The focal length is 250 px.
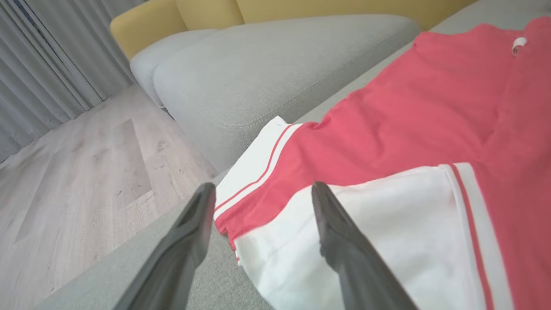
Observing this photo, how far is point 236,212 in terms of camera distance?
227mm

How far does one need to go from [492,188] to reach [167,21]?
2686 mm

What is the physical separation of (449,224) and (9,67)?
3818 millimetres

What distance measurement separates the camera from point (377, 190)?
0.156 m

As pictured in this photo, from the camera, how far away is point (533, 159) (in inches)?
5.91

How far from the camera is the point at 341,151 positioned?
0.238m

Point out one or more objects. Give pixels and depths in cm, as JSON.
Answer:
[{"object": "pale wooden floor", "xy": [58, 180], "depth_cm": 151.6}]

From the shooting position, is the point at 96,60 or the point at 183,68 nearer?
the point at 183,68

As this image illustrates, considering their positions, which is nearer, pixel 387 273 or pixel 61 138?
pixel 387 273

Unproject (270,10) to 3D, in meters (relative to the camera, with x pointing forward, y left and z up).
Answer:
(1.184, 0.026, 0.658)

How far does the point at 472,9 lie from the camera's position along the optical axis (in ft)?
1.560

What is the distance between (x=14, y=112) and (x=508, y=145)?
391.3 centimetres

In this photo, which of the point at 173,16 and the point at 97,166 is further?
the point at 173,16

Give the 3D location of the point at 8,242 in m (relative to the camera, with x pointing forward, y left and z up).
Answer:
(1.127, 1.343, -0.438)

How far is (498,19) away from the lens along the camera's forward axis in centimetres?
36.9

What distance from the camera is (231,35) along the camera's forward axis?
1.056m

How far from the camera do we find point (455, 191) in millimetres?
149

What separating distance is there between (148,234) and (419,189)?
0.879 ft
